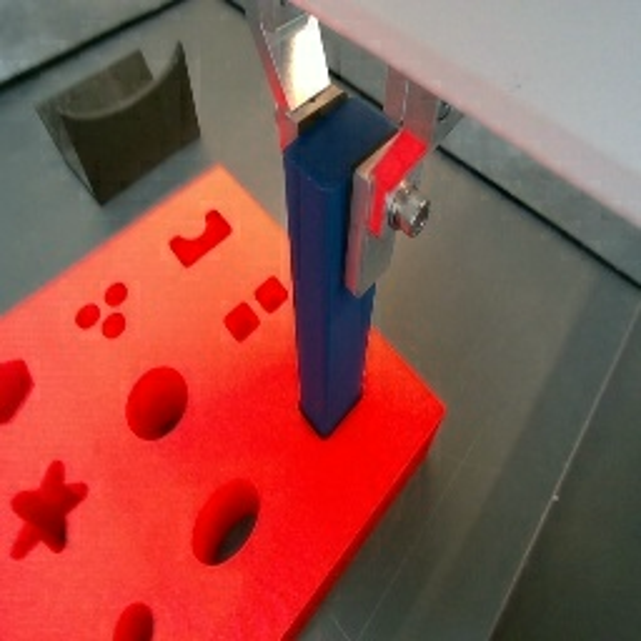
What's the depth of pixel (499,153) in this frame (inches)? Approximately 14.9 in.
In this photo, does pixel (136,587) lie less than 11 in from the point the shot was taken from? yes
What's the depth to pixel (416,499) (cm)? The depth is 25.1 cm.
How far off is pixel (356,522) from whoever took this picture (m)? I'd estimate 0.197 m.
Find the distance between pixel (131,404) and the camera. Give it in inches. Maybe 9.1 in.
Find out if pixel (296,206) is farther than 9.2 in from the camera no
